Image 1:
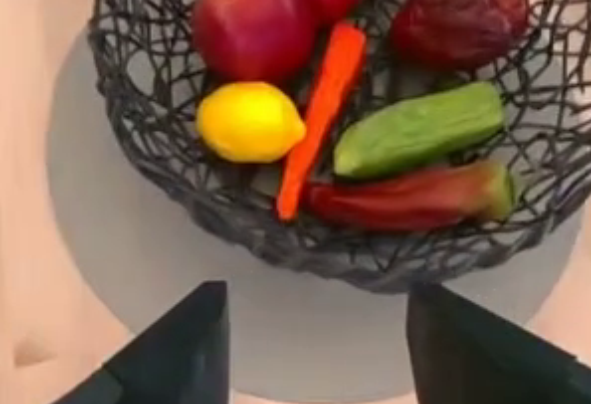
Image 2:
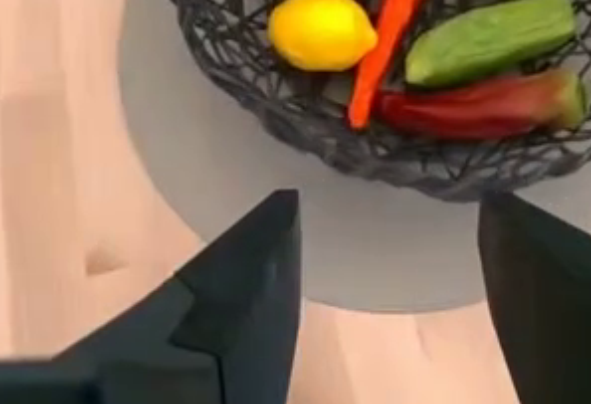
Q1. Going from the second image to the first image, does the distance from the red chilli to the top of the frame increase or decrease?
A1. increase

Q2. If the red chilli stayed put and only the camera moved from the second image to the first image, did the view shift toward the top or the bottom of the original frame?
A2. the top

